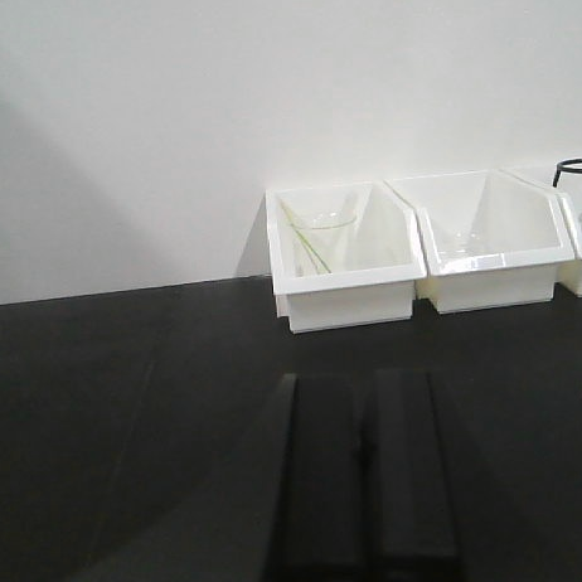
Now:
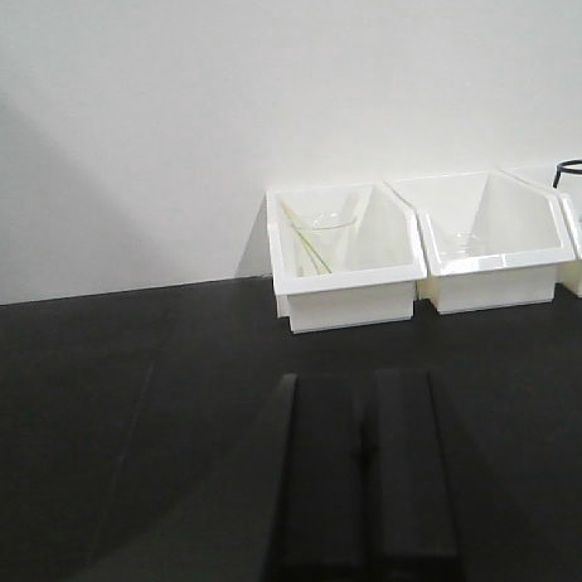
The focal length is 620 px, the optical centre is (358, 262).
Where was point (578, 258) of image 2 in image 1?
[578, 258]
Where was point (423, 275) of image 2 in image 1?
[423, 274]
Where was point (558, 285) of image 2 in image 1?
[558, 284]
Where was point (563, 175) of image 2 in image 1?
[563, 174]
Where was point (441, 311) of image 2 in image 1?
[441, 311]
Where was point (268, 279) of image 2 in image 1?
[268, 278]
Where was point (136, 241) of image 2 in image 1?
[136, 240]
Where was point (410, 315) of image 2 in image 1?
[409, 315]
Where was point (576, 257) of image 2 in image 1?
[575, 257]
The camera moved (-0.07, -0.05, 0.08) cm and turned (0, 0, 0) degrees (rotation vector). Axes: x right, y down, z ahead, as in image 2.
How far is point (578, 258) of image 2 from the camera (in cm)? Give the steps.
Match in image 1: (578, 258)
Lens distortion: small
With the camera's turn undone = (578, 258) rotated by (0, 0, 0) degrees = (578, 258)
Shift in x = 578 - 578 = 0 px, too small to triangulate
Estimated depth ≈ 65.1 cm
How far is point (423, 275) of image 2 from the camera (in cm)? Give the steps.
Match in image 1: (423, 274)
Lens distortion: small
With the camera's turn undone = (423, 274) rotated by (0, 0, 0) degrees = (423, 274)
Shift in y = 274 - 275 = -1 px, too small to triangulate
Estimated depth ≈ 62.6 cm
